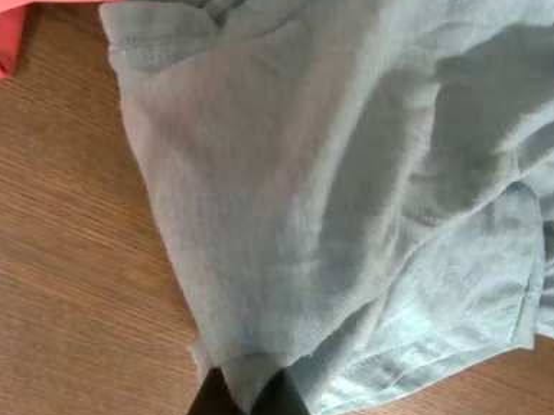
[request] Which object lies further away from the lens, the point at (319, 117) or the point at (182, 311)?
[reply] the point at (182, 311)
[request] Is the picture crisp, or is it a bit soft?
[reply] It's a bit soft, with fine detail looking slightly blurred.
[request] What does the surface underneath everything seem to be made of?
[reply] Wood, or something wood-look
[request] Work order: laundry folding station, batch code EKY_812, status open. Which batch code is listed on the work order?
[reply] The batch code listed is EKY_812.
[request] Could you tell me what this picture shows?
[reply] A rumpled grey-blue piece of fabric lies on a brown wood-grain surface, with dark gripper tips at the bottom edge and a bit of something red in the top left corner.
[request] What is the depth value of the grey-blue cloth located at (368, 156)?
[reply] 7.6 in
